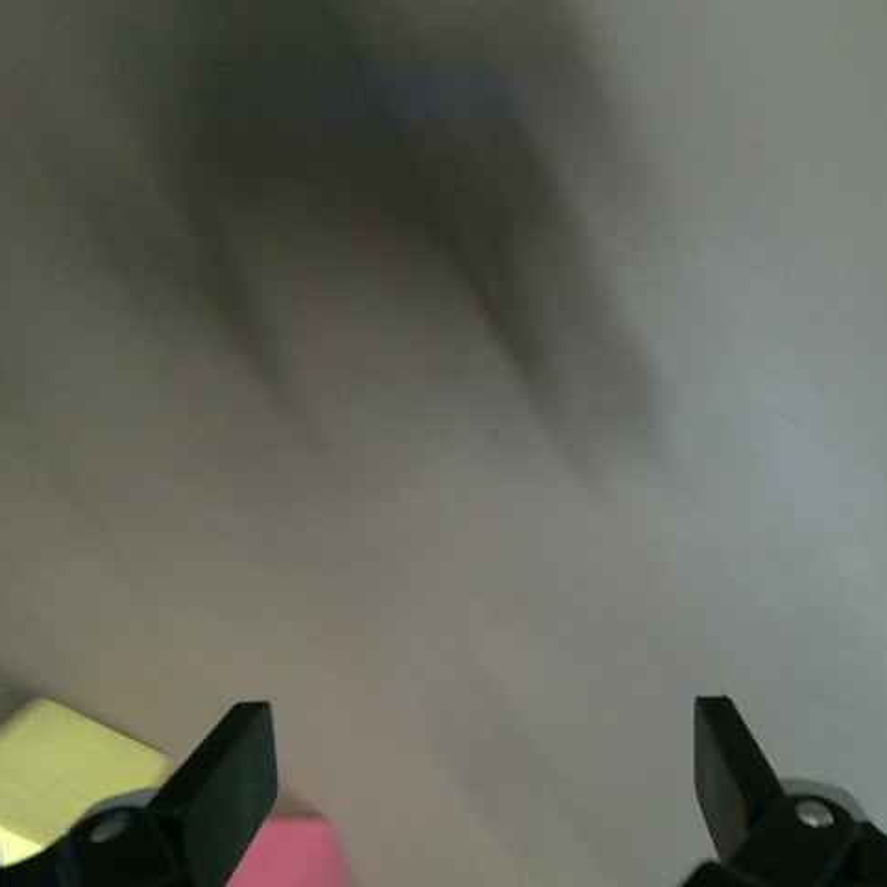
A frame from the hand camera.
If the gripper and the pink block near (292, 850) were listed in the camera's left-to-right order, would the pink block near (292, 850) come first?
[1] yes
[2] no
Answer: 1
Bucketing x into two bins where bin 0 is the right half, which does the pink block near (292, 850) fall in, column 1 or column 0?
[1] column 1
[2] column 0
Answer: 1
